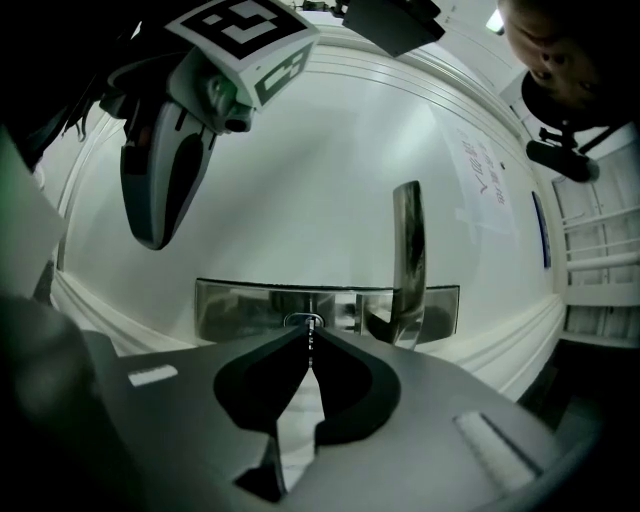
### Give me the range from the camera to point [212, 177].
157mm

### Along the viewing direction, how far away is point [393, 218]?
165mm

### What's the camera depth reading for point [255, 254]?
153mm

### Is point [202, 312] located more distant from the camera compared to point [431, 224]? Write 1 for yes and 0 for no.
0

### What depth would a depth sensor at the camera report for point [372, 235]?
162mm

### For the log: distance between point [393, 218] and point [212, 177]?
230mm

### Depth reading at point [235, 253]?
152mm

